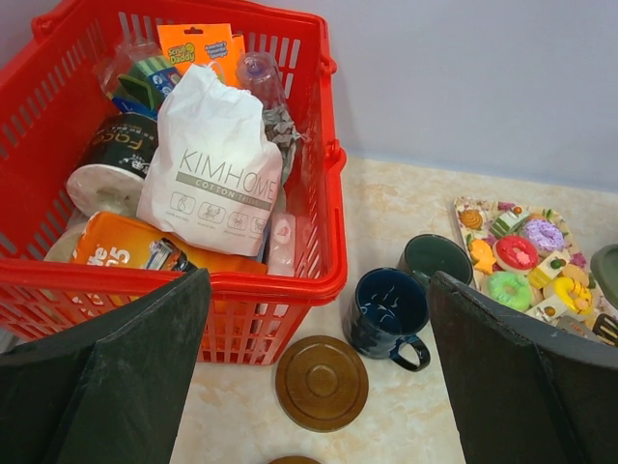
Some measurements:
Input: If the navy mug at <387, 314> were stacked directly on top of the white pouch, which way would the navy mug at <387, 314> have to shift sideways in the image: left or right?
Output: left
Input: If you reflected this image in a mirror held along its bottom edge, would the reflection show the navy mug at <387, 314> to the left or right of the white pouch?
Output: right
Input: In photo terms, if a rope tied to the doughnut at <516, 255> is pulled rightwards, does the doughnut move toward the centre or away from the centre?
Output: away from the centre
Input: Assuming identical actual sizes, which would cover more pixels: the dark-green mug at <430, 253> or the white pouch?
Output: the white pouch
